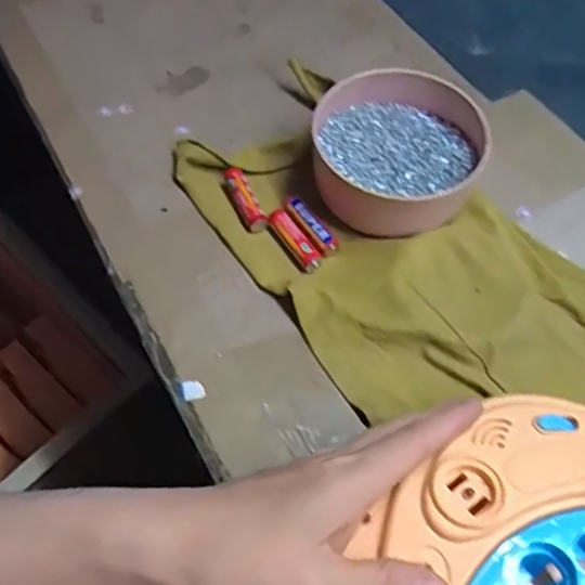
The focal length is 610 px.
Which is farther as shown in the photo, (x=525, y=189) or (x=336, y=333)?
(x=525, y=189)

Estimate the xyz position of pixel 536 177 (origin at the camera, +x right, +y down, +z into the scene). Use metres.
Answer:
(0.173, -0.082, 0.435)

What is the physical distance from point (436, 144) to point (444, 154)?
13mm

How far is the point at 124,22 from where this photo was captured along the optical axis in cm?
52.2

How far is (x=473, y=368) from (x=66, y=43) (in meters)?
0.41

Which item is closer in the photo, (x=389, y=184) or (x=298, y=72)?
(x=389, y=184)

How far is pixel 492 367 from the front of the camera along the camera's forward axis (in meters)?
0.36

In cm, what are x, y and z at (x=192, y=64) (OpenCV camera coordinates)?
(-8.1, -18.5, 49.8)

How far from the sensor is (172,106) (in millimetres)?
473

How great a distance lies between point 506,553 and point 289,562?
0.331 ft

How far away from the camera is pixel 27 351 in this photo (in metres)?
0.85

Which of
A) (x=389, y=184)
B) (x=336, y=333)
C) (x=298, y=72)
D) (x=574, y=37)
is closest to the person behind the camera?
(x=336, y=333)

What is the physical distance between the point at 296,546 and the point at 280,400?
122 millimetres

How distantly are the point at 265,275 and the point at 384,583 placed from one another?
0.20 metres

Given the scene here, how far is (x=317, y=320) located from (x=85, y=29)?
0.34m

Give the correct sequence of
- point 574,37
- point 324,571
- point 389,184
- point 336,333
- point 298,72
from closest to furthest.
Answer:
point 324,571
point 336,333
point 389,184
point 298,72
point 574,37

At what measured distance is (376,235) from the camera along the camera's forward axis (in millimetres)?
397

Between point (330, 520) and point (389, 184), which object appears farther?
point (389, 184)

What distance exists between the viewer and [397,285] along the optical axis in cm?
37.1

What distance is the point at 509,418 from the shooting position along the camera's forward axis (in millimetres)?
301

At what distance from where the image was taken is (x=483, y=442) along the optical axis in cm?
29.4

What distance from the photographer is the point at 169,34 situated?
51.3 cm

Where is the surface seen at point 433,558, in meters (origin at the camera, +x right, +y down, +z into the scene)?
(0.061, 0.116, 0.267)
